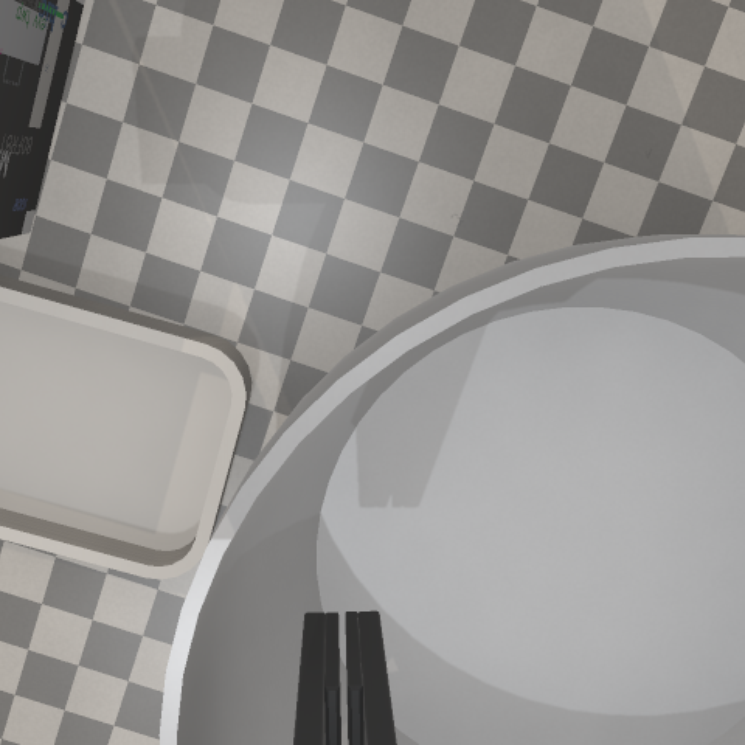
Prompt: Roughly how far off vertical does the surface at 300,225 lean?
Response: approximately 90 deg

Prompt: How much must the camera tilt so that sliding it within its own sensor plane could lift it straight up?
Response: approximately 78 deg

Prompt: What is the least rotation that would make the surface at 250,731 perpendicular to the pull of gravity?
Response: approximately 78 deg

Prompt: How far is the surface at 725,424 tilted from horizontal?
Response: approximately 0 deg

